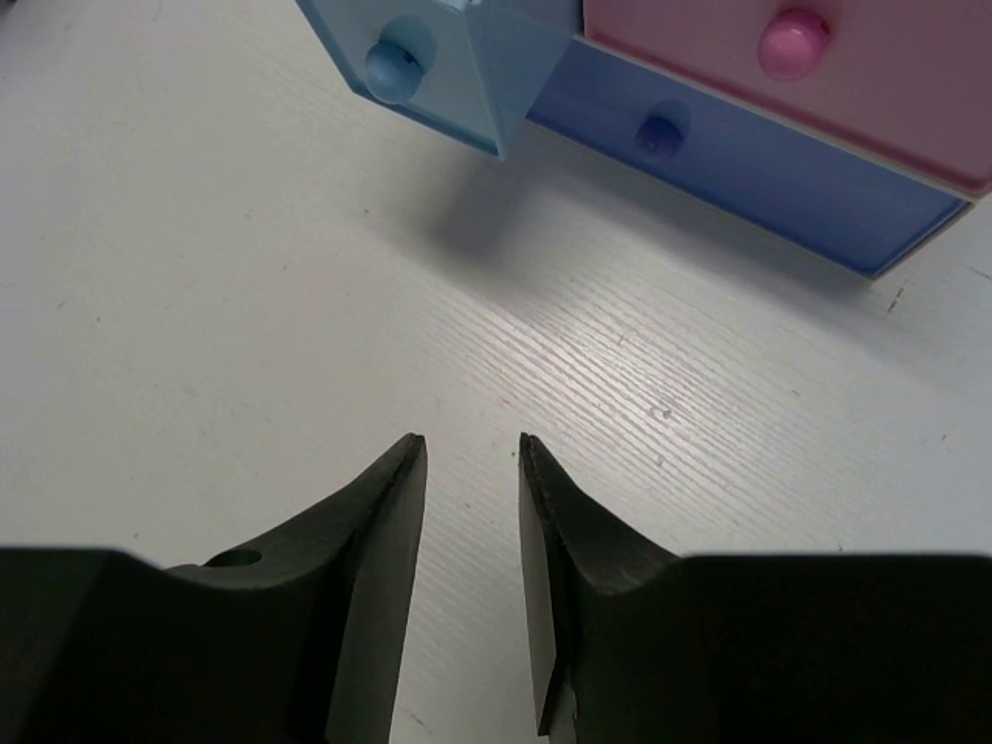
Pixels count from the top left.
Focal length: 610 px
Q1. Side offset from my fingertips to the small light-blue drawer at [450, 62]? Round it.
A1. About 1 centimetre left.

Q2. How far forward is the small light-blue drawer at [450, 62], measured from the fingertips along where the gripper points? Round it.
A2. Approx. 11 centimetres.

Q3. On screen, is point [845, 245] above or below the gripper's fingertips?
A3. In the picture, point [845, 245] is above the gripper's fingertips.

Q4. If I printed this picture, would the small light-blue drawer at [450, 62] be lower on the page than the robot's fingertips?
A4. No.

